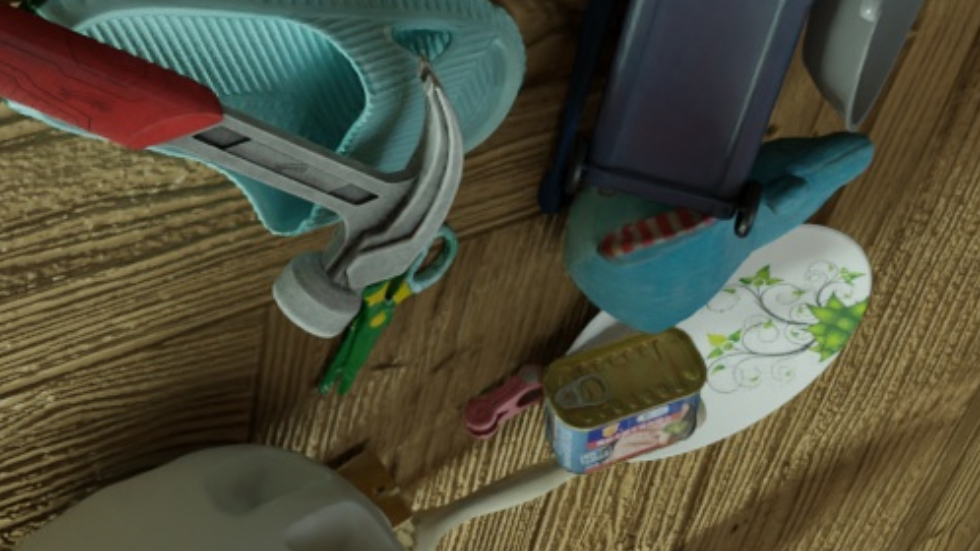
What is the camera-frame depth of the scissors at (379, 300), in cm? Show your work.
Edge pixels: (450, 230), (316, 390)
True size across the line of sight ≈ 11.2 cm
Size in pixels = √((450 - 316)² + (390 - 230)²) = 209 px
Focal length ≈ 1810 px
Distance from the camera = focal length · true size / size in pixels = 1810 · 11.2 / 209 = 97.0 cm
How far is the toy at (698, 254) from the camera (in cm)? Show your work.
Edge pixels: (562, 248), (869, 166)
True size across the line of sight ≈ 17.4 cm
Size in pixels = √((869 - 562)² + (248 - 166)²) = 318 px
Distance from the camera = focal length · true size / size in pixels = 1810 · 17.4 / 318 = 99.0 cm
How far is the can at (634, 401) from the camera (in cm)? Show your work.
Edge pixels: (547, 423), (707, 371)
True size across the line of sight ≈ 10.3 cm
Size in pixels = √((707 - 547)² + (423 - 371)²) = 168 px
Distance from the camera = focal length · true size / size in pixels = 1810 · 10.3 / 168 = 111.0 cm
